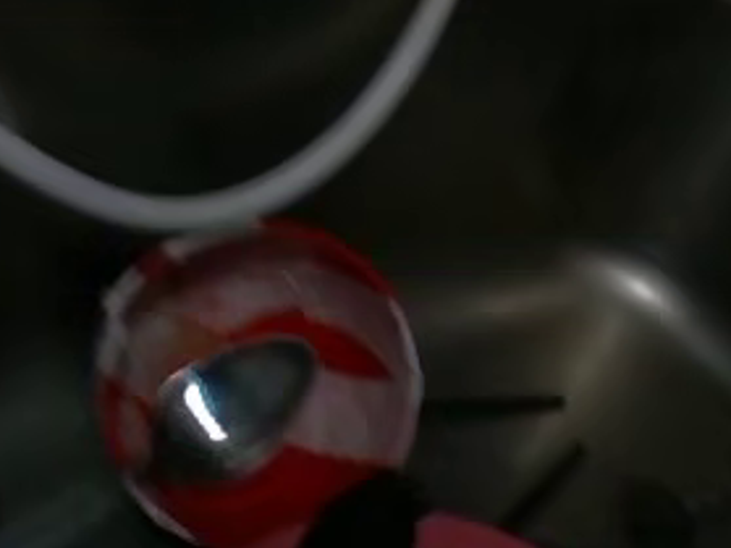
Can you see whether the point at (x=284, y=507) or the point at (x=706, y=226) is farther from the camera?

The point at (x=706, y=226).

For this image, is the point at (x=716, y=103) less than 1100 mm away from the camera? Write 1 for yes and 0 for no.

1

distance camera the point at (x=535, y=292)

549 mm.

I need to know which is nearer the camera, the point at (x=706, y=79) or the point at (x=58, y=389).

The point at (x=58, y=389).

From this vantage point, how far off is the point at (x=651, y=268)?

562 mm.

